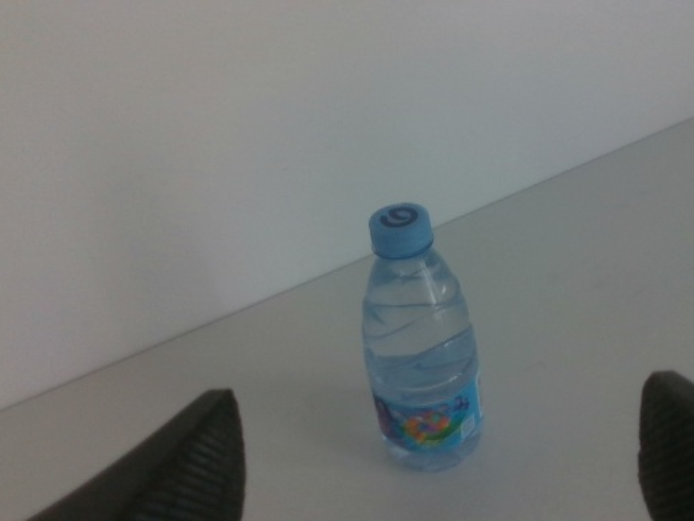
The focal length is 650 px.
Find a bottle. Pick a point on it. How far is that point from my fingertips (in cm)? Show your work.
Where the fingertips would meet: pixel (447, 430), depth ≈ 11.9 cm
Bottle: pixel (420, 340), depth ≈ 36.2 cm
Forward = object depth − fingertip depth = 36.2 − 11.9 = 24.3 cm
Right of the fingertips ≈ -0.7 cm
Down from the fingertips ≈ 1.4 cm
Distance = √(forward² + right² + down²) = √(24.3² + (-0.7)² + 1.4²) = 24.4 cm
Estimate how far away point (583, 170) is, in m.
0.73
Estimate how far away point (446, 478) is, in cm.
39.9
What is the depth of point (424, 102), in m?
0.58
